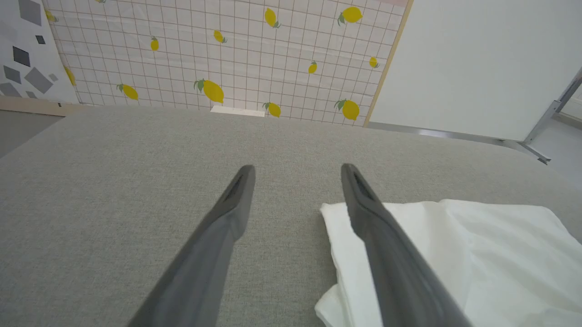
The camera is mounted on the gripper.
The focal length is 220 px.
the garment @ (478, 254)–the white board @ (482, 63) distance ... 123.8 centimeters
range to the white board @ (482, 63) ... 106.3 centimeters
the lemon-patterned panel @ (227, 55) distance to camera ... 84.5 centimeters
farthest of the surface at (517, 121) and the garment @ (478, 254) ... The surface at (517, 121)
